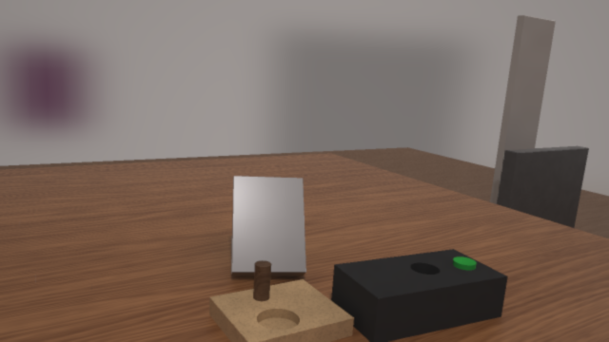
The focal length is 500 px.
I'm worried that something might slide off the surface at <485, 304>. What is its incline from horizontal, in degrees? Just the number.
90
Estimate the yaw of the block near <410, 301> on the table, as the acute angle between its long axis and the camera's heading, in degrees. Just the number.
63
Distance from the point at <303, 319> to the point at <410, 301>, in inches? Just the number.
4.4
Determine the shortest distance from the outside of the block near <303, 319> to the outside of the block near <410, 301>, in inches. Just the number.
0.4
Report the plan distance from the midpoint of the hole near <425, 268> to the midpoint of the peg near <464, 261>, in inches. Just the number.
2.1
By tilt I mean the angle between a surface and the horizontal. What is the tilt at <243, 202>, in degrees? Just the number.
55
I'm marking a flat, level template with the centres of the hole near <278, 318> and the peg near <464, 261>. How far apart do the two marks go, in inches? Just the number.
9.3
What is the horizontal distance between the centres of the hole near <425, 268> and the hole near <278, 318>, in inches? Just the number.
7.3
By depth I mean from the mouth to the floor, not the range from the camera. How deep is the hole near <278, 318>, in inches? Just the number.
0.4
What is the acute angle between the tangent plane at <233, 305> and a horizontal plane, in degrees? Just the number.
0
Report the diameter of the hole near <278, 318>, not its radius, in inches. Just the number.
1.7
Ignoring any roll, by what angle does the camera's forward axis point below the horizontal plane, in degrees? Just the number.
12
